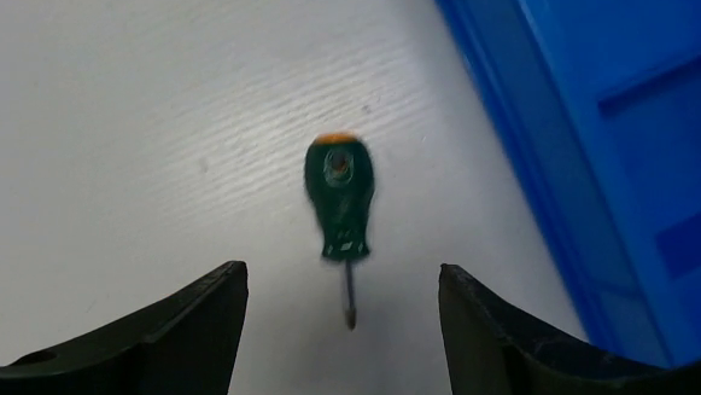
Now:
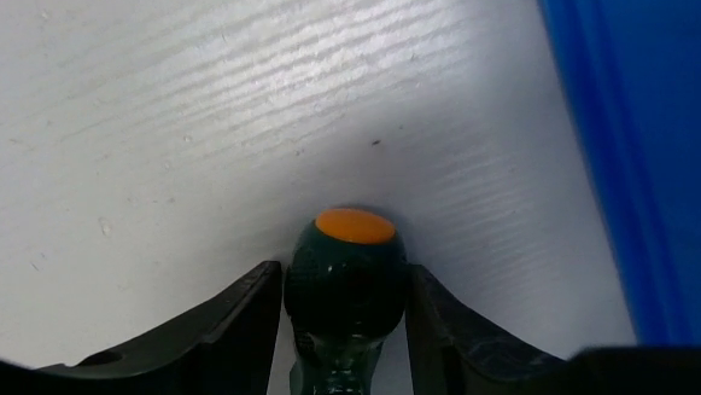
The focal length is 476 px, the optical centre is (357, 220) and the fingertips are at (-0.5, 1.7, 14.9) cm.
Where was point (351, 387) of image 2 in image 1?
[354, 240]
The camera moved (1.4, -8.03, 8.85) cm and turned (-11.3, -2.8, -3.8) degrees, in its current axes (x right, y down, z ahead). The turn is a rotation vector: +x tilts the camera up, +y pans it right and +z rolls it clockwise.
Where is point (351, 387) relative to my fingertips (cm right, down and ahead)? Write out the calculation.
Match in image 1: (354, 240)
Lens distortion: small
Corrected for the turn = (354, 240) rotated by (11.3, 2.8, 3.8) degrees = (379, 146)
Disparity in y = 146 - 387 = -241 px
Pixels from centre = 146 - 220 = -74 px
Depth = (focal length * move down - pixels from centre * move ahead) / disparity = (476 * (-8.03) - (-74) * 8.85) / (-241) = (-3822.28 - (-654.9)) / (-241) = -3167.38 / (-241) = 13.1 cm
Right of the camera = (x - centre x) * depth / focal length = (351 - 357) * 13.1 / 476 = -0.2 cm
Down from the camera = (y - centre y) * depth / focal length = (387 - 220) * 13.1 / 476 = 4.6 cm
From the fingertips = (right, down, depth) - fingertips = (-0.2, 4.6, 13.1) - (-0.5, 1.7, 14.9) = (0.3, 2.9, -1.8) cm
Is that point where the fingertips would close? maybe
